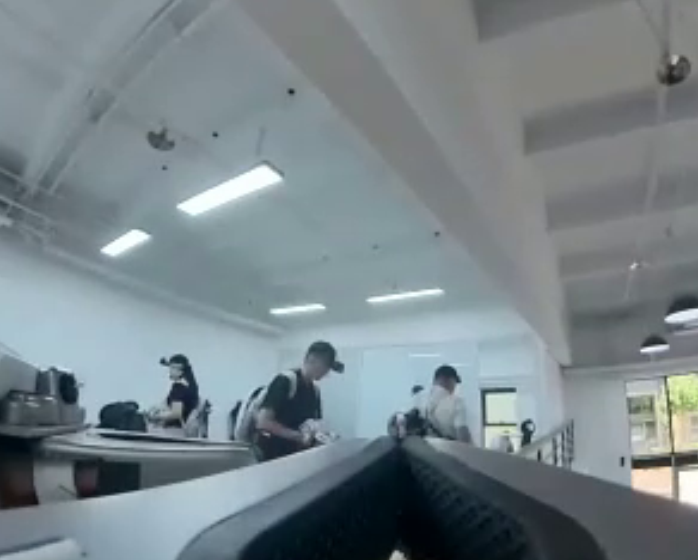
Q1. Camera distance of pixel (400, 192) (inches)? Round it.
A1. 157 inches.

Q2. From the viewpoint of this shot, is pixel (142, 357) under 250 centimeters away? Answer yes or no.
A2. No.

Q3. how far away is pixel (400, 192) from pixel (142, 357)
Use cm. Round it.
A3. 483 centimeters.

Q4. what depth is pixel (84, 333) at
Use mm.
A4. 4990 millimeters.

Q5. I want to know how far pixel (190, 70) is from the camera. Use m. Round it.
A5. 2.58 meters.

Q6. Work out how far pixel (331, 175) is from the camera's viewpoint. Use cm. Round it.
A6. 384 centimeters.

